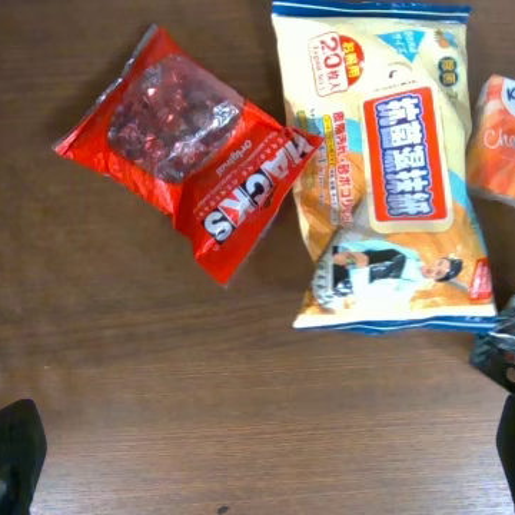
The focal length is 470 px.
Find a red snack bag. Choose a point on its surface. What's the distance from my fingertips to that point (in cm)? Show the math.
Where the fingertips would meet: at (268, 423), depth ≈ 9.5 cm
Red snack bag: at (173, 135), depth ≈ 30.0 cm
Ahead = object depth − fingertip depth = 30.0 − 9.5 = 20.5 cm
Right of the fingertips ≈ -6.3 cm
Down from the fingertips ≈ -11.4 cm
Distance = √(ahead² + right² + down²) = √(20.5² + (-6.3)² + (-11.4)²) = 24.3 cm
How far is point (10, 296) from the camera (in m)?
0.339
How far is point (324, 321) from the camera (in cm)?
29.3
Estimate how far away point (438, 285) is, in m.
0.292
